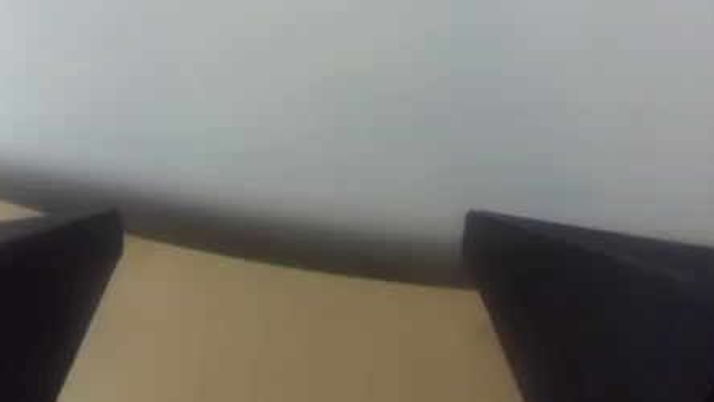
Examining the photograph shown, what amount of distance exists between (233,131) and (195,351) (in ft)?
0.68

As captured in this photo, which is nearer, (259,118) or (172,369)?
(172,369)

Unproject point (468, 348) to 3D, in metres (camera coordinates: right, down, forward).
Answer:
(0.086, 0.115, 0.410)

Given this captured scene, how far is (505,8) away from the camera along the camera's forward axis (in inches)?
14.91

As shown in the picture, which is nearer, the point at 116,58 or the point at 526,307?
the point at 526,307

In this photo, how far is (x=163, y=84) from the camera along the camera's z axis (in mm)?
475

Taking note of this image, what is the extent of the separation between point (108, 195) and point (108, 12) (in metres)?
0.24

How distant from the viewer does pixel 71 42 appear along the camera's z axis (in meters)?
0.46

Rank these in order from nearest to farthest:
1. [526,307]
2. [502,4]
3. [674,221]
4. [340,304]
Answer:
1. [526,307]
2. [502,4]
3. [340,304]
4. [674,221]

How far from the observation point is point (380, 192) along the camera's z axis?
1.711ft

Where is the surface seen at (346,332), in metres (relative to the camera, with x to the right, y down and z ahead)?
(-0.006, 0.102, 0.421)

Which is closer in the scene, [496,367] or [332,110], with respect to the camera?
[496,367]

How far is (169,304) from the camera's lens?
0.43 meters

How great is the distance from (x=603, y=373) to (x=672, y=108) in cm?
43.0

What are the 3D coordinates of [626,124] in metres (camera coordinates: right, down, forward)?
(0.233, -0.055, 0.434)

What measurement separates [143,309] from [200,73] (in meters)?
0.21

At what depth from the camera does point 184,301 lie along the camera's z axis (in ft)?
1.42

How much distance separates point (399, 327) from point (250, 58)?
9.81 inches

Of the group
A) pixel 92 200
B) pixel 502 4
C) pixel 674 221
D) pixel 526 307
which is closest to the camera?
pixel 526 307

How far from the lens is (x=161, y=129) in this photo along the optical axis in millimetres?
511

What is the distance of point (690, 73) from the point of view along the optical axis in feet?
1.28

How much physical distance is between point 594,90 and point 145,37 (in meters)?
0.39

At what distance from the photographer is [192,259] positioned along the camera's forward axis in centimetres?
46.5
